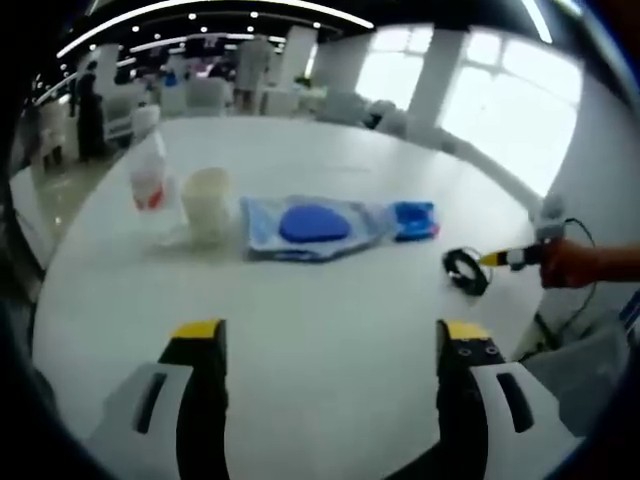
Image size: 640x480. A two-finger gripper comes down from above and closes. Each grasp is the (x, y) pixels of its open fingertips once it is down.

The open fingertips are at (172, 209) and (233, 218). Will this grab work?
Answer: Yes

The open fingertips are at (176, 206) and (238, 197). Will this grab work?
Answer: Yes

